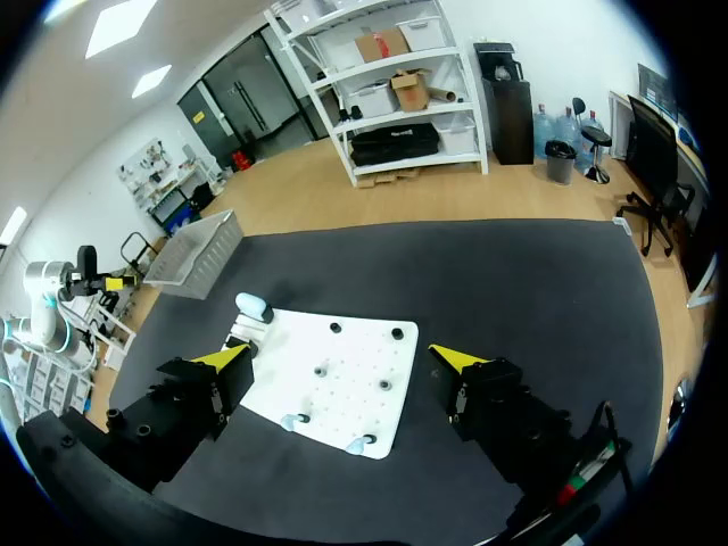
which one closer to camera, the spot at [438, 322] or the spot at [478, 345]?
the spot at [478, 345]

What's the distance from my viewpoint to the spot at [424, 358]?
~9.5 in

Can you measure the spot at [370, 127] to the spot at [495, 237]?
~79.7 in

camera to the spot at [370, 127] distance pls
~75.9 in

Work out how far the spot at [264, 156] is from the camera's viewpoint.
~156.9 in

Is the spot at [314, 261] nearer the camera than the spot at [495, 237] is? Reply YES or NO.
NO

